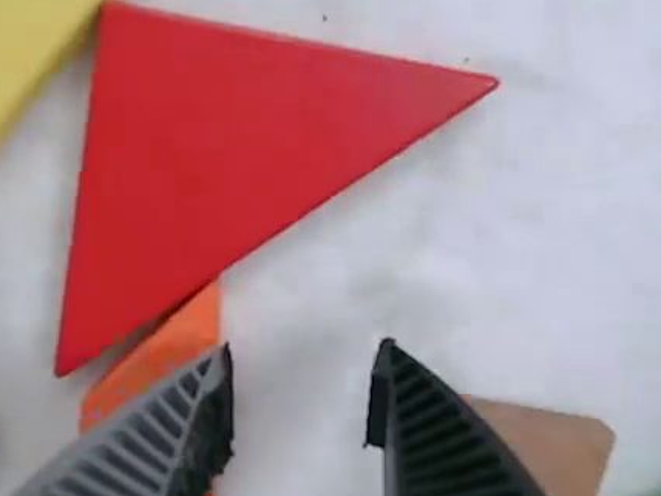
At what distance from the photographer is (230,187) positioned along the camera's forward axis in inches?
4.90

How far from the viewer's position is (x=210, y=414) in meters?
0.112

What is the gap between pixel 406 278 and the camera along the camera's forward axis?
13.5 centimetres

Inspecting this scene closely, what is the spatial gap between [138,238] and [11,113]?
1.26 inches

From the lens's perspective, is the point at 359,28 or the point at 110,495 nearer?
the point at 110,495

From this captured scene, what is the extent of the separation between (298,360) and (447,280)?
3.3cm

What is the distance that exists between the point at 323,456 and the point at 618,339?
0.062 metres

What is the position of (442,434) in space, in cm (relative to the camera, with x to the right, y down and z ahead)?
(1.6, 2.7, 10.4)

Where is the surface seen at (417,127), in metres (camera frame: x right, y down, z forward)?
(0.015, -0.021, 0.124)

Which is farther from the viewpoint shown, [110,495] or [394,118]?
[394,118]

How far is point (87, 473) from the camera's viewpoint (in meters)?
0.092

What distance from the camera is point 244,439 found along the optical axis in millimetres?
140

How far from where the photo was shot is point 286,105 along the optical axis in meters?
0.122

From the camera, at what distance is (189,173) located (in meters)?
0.124

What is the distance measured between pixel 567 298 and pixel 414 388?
41 mm

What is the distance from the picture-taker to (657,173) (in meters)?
0.133

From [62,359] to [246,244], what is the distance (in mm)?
41

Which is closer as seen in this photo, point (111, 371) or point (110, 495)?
point (110, 495)

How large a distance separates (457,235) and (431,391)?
34mm

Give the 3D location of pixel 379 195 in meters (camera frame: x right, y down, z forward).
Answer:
(0.009, -0.010, 0.132)

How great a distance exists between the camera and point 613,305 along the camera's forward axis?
0.138 m
